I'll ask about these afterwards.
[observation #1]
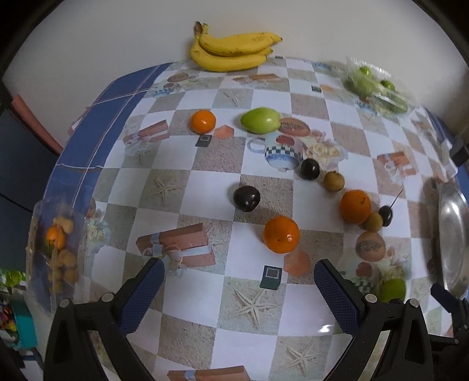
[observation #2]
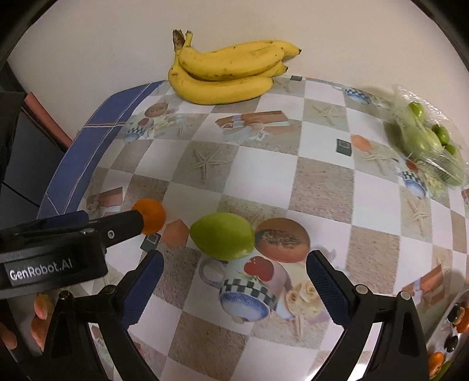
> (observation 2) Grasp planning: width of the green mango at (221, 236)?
Probably around 4.9 centimetres.
